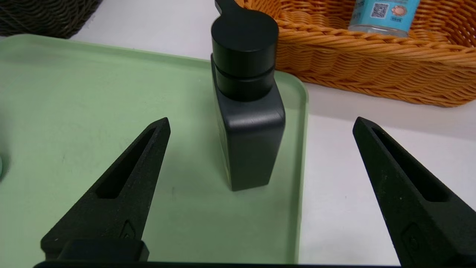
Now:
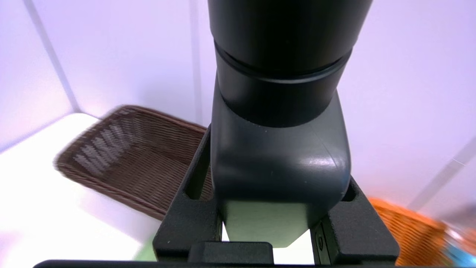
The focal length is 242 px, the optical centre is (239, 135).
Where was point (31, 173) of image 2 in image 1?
out of view
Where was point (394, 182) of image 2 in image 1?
out of view
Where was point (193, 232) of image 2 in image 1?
on the gripper
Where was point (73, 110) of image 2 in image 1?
out of view
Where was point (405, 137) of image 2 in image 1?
out of view
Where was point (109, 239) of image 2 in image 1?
out of view
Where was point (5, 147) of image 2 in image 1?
out of view
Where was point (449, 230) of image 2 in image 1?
out of view
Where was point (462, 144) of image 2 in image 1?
out of view
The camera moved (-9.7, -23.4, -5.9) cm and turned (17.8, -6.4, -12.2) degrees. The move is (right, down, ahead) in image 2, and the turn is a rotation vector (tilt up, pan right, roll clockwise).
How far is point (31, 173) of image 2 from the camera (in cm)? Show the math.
Same point in image 1: out of view, so can't triangulate
Depth by eye ~ 50.0 cm
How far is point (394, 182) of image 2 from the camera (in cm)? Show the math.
Same point in image 1: out of view, so can't triangulate
Depth by eye ~ 37.5 cm
